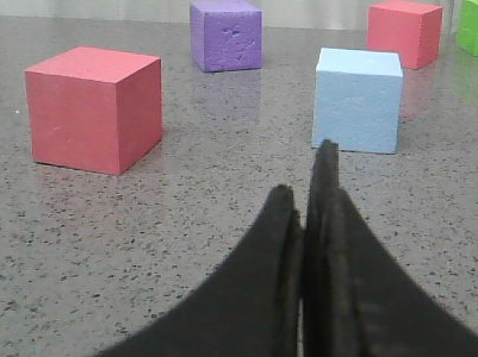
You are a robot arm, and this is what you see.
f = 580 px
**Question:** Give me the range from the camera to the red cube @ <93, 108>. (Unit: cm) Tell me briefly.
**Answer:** The red cube @ <93, 108> is at a depth of 34.9 centimeters.

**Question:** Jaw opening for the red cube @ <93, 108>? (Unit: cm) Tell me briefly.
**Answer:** The span of the red cube @ <93, 108> from edge to edge is 8.2 centimeters.

